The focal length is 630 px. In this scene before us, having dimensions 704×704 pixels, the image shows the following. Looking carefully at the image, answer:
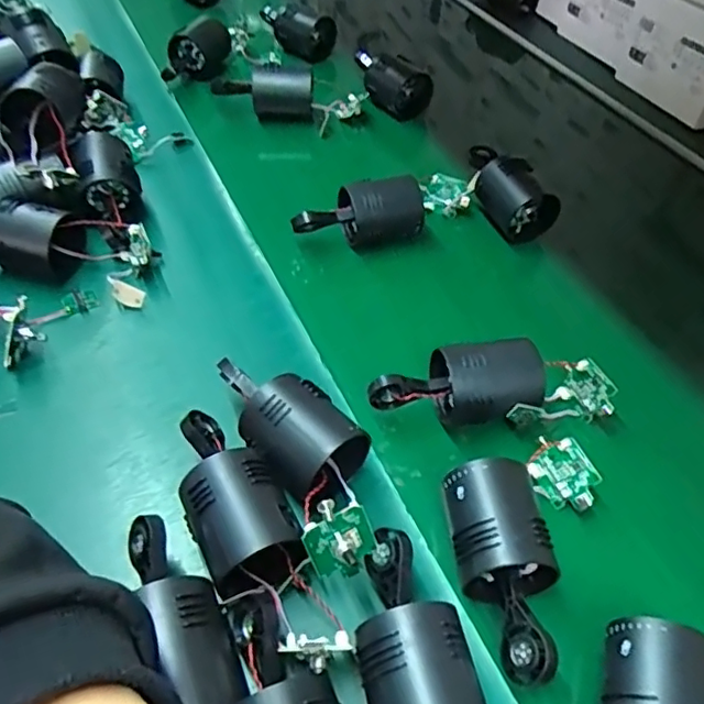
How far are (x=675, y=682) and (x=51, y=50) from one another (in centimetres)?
65.2

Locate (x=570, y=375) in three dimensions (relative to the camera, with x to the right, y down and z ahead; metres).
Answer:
(0.161, 0.017, 0.467)

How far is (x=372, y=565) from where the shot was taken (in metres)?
0.35

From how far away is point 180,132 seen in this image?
64.1 centimetres

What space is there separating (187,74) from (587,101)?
55.1 cm

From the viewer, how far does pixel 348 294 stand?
630 millimetres

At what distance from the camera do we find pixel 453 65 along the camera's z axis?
1.14 metres

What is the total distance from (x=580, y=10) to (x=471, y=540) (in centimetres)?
78.4

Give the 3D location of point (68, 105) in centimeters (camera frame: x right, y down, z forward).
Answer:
(-24.8, -21.6, 55.4)

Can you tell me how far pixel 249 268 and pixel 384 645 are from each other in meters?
0.34

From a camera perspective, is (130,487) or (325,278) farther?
(325,278)

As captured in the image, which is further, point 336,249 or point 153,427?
point 336,249

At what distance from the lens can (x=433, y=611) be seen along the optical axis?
0.30 metres

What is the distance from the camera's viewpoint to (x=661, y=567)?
695 mm

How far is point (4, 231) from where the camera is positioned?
476 mm

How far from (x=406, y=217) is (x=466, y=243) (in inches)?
3.61

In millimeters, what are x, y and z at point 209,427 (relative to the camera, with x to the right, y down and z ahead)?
(-88, 47, 391)

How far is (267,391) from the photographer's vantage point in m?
0.38

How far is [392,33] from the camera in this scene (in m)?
1.27

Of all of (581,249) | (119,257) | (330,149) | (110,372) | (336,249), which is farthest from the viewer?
(581,249)

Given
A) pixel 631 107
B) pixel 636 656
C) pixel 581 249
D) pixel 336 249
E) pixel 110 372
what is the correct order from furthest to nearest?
pixel 581 249 > pixel 631 107 > pixel 336 249 > pixel 110 372 > pixel 636 656

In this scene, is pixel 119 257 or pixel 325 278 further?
pixel 325 278

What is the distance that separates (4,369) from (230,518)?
22.6 cm
